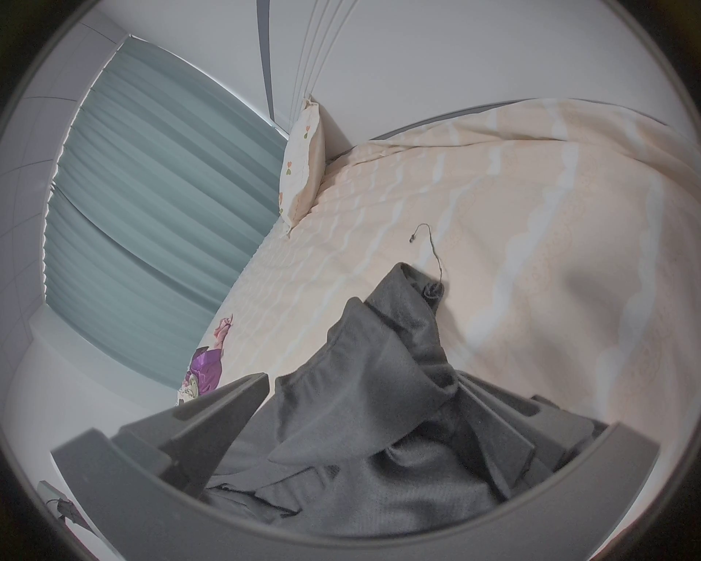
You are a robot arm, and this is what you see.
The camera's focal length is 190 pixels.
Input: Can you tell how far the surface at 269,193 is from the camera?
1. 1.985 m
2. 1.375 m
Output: 2. 1.375 m
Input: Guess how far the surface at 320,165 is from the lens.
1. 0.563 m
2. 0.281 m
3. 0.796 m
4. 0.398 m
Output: 1. 0.563 m
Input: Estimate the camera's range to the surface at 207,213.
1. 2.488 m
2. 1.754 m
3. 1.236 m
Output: 3. 1.236 m
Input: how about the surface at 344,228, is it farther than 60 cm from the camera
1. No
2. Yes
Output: 1. No
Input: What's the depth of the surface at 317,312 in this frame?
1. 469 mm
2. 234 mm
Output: 2. 234 mm
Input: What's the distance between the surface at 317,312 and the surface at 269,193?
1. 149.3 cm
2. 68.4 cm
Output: 1. 149.3 cm
